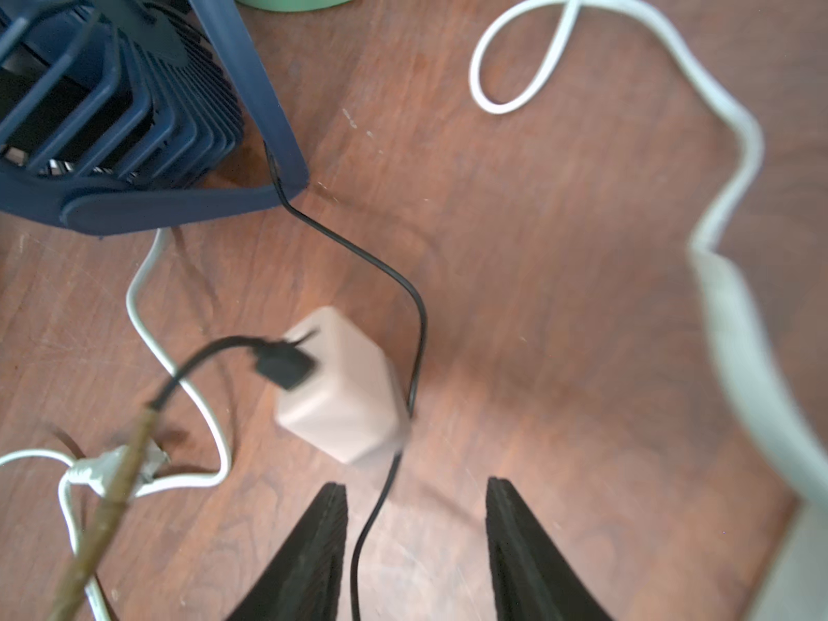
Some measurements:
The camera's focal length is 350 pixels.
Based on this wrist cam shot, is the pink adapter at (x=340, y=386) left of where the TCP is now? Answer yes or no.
yes
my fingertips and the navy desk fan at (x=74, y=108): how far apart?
approx. 160 millimeters
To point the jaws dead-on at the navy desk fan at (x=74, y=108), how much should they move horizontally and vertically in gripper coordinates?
115 millimeters left, then 92 millimeters up
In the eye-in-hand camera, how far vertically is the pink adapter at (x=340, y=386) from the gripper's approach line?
21 millimeters up
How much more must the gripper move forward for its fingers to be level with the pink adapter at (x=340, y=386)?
approx. 22 millimeters
